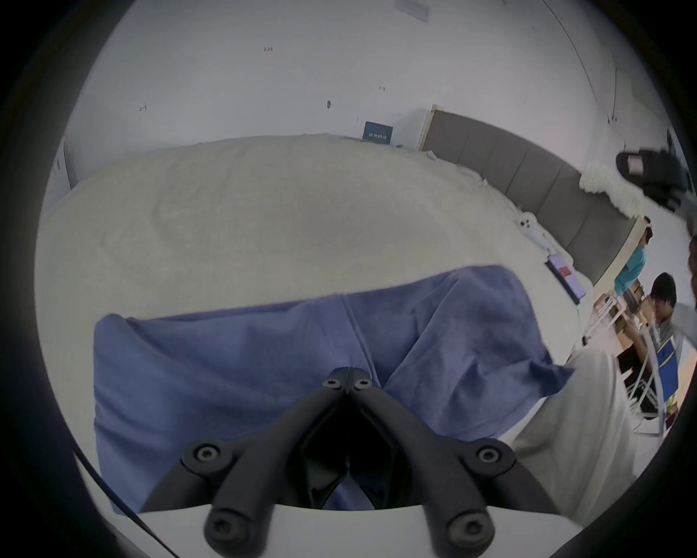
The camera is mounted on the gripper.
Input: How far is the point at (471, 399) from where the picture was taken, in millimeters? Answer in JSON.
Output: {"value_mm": 133}
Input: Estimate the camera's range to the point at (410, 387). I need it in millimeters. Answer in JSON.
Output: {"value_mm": 131}
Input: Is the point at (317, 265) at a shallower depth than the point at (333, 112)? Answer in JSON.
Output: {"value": true}
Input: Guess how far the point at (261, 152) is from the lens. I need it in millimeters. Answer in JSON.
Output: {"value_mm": 471}
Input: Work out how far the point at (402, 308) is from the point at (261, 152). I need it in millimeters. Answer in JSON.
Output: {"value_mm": 560}
